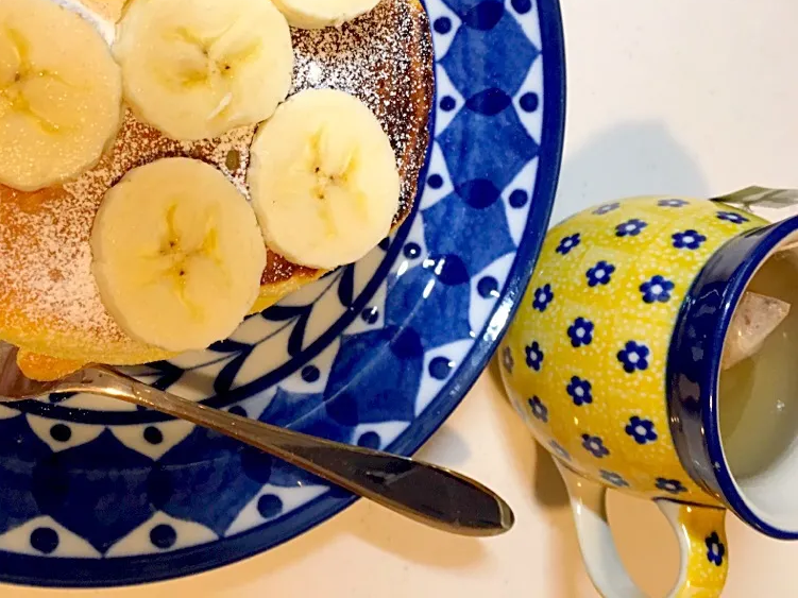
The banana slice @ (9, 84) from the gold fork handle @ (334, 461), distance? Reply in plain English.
In the real scene, the banana slice @ (9, 84) and the gold fork handle @ (334, 461) are separated by 10.5cm, point to point.
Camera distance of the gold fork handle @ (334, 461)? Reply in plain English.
The camera is separated from the gold fork handle @ (334, 461) by 24.8cm.
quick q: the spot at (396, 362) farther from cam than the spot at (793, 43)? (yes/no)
No
